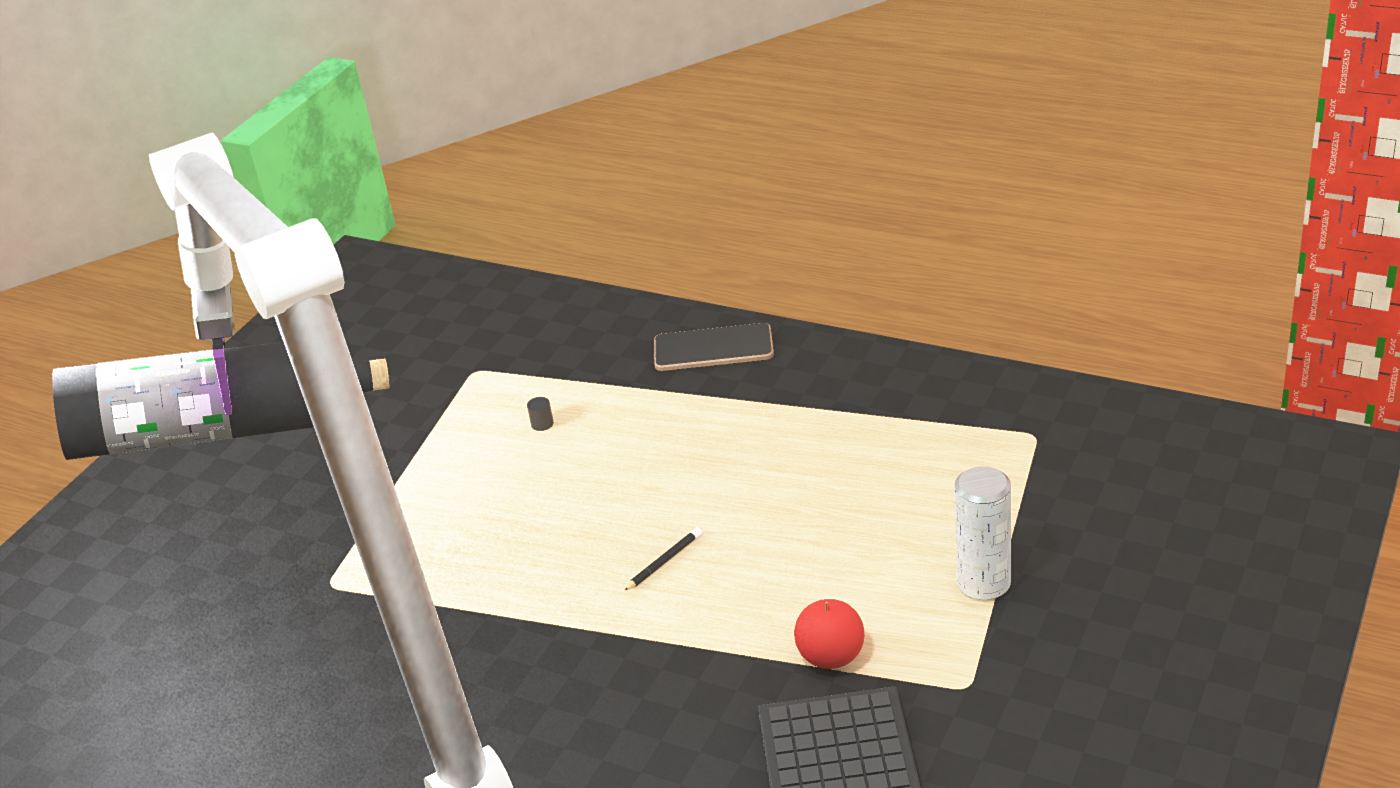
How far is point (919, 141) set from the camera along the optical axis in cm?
400.4

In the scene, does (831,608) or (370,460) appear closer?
(370,460)

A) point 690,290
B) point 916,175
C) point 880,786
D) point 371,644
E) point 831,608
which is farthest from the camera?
point 916,175

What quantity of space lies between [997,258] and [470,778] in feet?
7.965

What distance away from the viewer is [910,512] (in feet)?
5.999

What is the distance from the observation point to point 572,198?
3966 mm

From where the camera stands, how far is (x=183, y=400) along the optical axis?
65.19 inches

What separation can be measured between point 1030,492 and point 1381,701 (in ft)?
3.409

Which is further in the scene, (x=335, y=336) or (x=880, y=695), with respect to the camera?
(x=880, y=695)

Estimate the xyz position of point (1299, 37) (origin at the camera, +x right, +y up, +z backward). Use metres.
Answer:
(1.446, 0.860, -4.207)

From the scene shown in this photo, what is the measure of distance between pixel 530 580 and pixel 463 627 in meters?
0.088

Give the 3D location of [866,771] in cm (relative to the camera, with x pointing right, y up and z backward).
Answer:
(14.7, -33.3, -154.0)

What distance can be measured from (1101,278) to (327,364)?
2.534 metres

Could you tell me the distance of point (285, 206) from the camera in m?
3.583

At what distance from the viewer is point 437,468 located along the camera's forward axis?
1972mm

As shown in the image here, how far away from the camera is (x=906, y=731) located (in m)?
1.577

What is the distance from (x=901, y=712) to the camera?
1.595 meters
